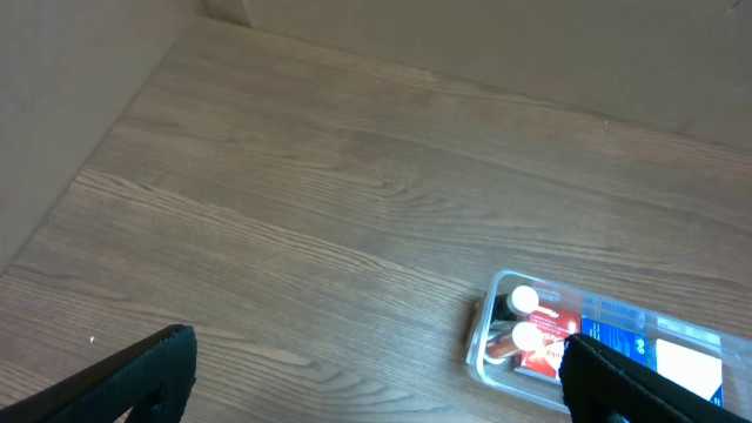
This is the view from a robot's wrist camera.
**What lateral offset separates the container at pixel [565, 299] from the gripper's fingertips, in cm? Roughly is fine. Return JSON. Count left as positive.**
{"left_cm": -23}

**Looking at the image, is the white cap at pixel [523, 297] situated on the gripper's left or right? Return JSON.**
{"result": "right"}

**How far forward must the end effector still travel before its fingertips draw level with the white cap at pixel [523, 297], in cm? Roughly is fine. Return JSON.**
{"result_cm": 27}

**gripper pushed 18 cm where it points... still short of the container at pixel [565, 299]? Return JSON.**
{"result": true}

